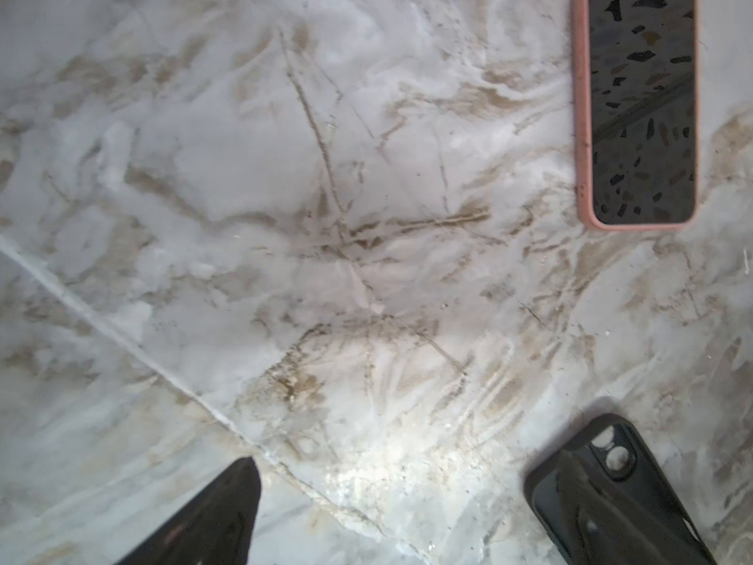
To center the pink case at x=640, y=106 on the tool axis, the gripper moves 14 cm right and 9 cm up.
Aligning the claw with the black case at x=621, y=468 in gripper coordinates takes 13 cm right and 9 cm down.
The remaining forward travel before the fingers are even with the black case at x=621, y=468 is 7 cm.
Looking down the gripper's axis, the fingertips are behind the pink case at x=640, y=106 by 15 cm.
